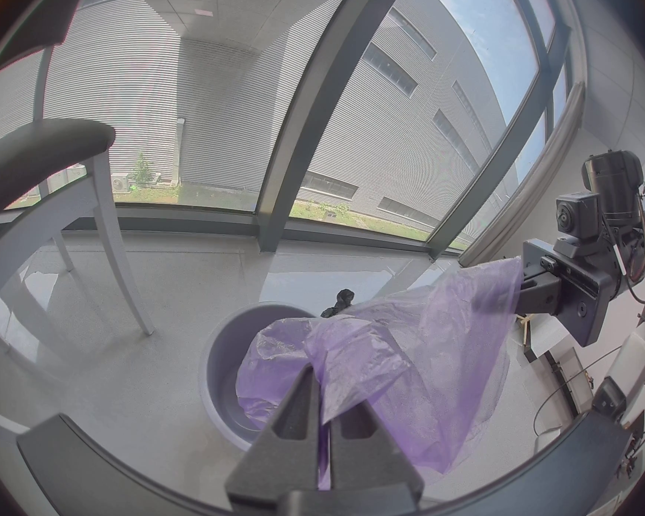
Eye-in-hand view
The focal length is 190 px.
From the camera's viewpoint, the closer of pixel (433, 130) and pixel (457, 221) is pixel (433, 130).
As far as I can tell, pixel (175, 313) is 40.7 centimeters from the camera.
Measured from the camera, pixel (188, 240) sits behind pixel (184, 291) by 13.1 centimeters.
The distance from the camera to pixel (222, 240) comes out to 66.8 centimeters.
In camera coordinates, pixel (355, 223) has a depth of 106.5 centimeters.
